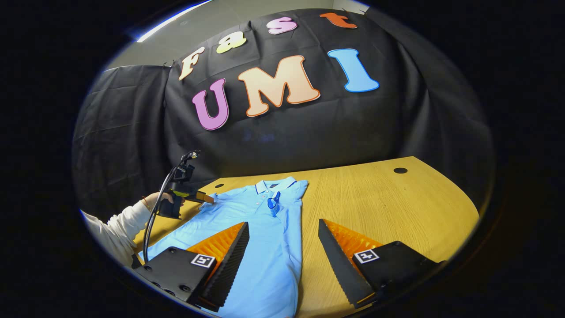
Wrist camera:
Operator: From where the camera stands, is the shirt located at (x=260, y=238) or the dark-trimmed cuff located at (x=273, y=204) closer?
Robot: the shirt
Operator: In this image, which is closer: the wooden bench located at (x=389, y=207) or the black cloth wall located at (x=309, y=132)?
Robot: the wooden bench
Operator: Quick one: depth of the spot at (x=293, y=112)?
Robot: 594 mm
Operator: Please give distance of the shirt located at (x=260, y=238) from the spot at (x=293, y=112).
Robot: 560 mm
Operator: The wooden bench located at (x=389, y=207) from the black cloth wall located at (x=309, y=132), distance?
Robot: 469 mm
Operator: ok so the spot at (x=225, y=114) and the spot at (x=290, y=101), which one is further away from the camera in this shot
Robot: the spot at (x=225, y=114)
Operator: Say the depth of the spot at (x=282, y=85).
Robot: 566 mm
